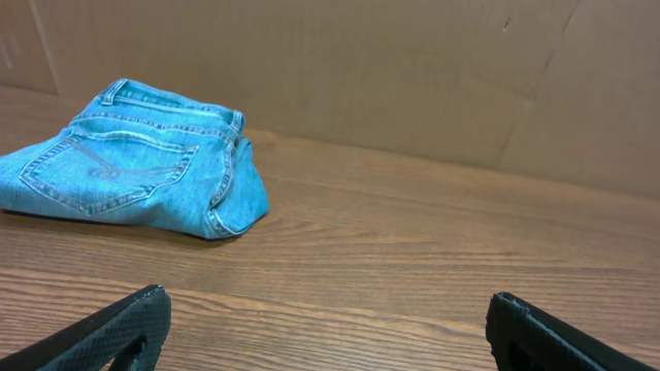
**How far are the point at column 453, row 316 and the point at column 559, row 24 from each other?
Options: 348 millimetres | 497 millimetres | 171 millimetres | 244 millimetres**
497 millimetres

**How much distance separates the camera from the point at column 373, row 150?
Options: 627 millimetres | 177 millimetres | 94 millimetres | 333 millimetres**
627 millimetres

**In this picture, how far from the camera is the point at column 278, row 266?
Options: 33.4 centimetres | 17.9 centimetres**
33.4 centimetres

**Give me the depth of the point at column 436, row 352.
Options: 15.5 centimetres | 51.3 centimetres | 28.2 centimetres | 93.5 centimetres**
28.2 centimetres

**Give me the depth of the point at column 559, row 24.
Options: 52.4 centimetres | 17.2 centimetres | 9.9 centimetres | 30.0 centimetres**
52.4 centimetres

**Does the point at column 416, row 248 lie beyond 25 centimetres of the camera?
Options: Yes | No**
Yes

